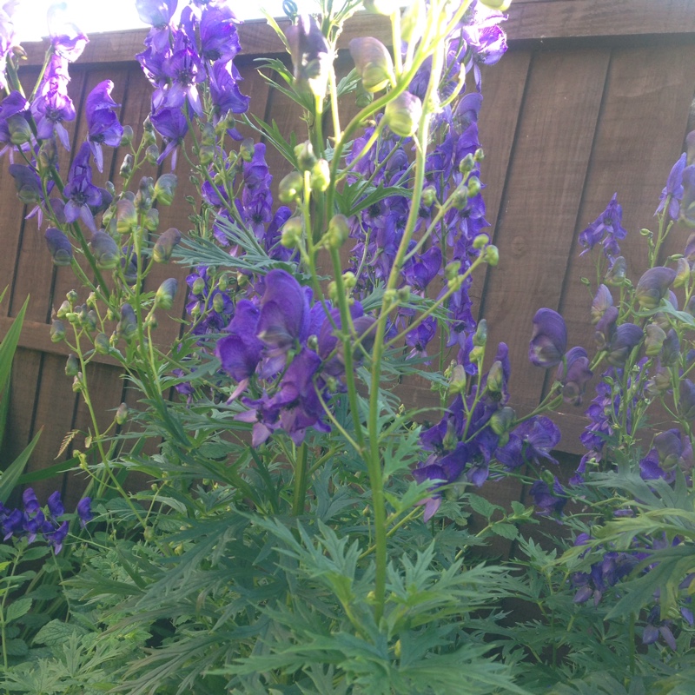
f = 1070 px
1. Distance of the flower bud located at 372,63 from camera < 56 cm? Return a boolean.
True
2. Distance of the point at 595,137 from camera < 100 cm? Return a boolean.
True
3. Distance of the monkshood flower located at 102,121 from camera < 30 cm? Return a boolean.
False
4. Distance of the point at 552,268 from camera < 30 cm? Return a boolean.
False
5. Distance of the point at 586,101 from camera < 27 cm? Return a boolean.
False
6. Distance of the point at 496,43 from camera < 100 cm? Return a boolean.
True
